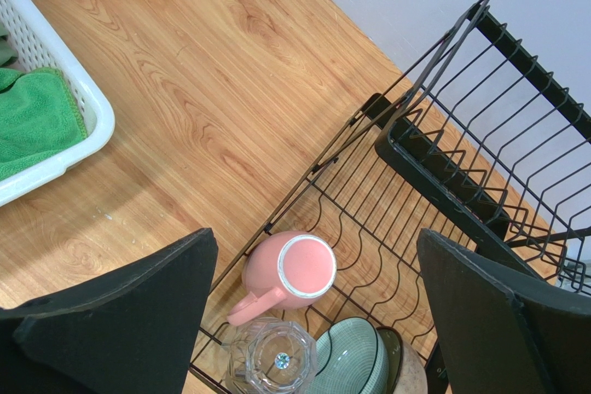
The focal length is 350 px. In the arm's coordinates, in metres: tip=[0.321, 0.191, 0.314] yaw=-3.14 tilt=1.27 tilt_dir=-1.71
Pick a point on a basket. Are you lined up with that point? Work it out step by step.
Basket: pixel (37, 44)
Going straight down, the gripper lands at: (217, 293)
Error right in the image ≈ -0.196 m
Error up in the image ≈ 0.207 m
Image right, in the arm's axes = (cos(yaw), sin(yaw)) = (cos(-3.14), sin(-3.14)) = (-1.000, -0.002)
Image up, in the arm's axes = (-sin(yaw), cos(yaw)) = (0.002, -1.000)
Move = error right × image right + error up × image up = -0.196 × (-1.000, -0.002) + 0.207 × (0.002, -1.000) = (0.196, -0.207) m
New position = tip + move = (0.321, 0.191) + (0.196, -0.207) = (0.517, -0.016) m
Distance to move = √(0.196² + (-0.207)²) = 0.285 m
Lined up (within 0.02 m)? 0.285 ≥ 0.02, so no
